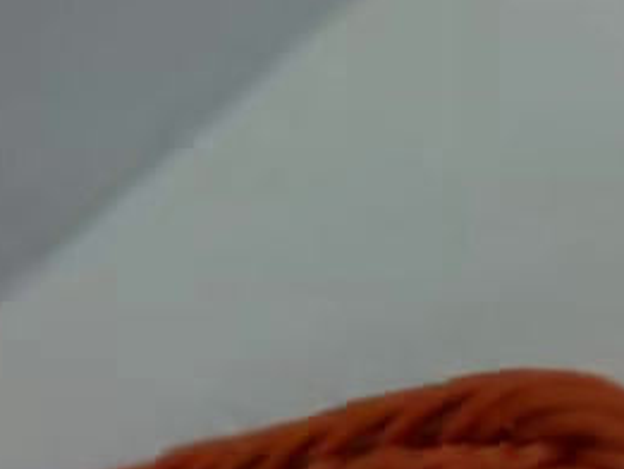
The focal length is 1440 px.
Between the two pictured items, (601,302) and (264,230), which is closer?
(601,302)

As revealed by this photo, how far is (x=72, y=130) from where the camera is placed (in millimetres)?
482

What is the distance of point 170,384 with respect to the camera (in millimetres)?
456

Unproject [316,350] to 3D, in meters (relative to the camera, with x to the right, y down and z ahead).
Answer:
(0.001, 0.034, 0.424)

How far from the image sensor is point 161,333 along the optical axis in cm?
46.9

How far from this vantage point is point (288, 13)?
1.534 feet

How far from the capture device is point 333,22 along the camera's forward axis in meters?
0.472

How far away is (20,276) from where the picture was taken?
1.709 ft

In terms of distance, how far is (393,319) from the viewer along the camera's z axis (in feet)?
1.352

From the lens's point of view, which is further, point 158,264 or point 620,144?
point 158,264

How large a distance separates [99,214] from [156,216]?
0.027 m

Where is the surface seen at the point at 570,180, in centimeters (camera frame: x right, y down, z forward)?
(7.0, -1.5, 39.3)

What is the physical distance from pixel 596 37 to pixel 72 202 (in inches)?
7.66

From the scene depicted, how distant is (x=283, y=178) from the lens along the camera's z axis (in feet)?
1.516

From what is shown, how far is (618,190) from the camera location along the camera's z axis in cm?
38.2

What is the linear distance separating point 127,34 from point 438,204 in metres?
0.118

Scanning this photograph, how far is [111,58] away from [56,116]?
0.028 meters

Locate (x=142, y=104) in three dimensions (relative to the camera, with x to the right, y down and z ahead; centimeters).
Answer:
(-5.6, -4.3, 48.0)

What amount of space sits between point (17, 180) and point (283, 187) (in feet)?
0.312

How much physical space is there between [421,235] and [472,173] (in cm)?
2.3
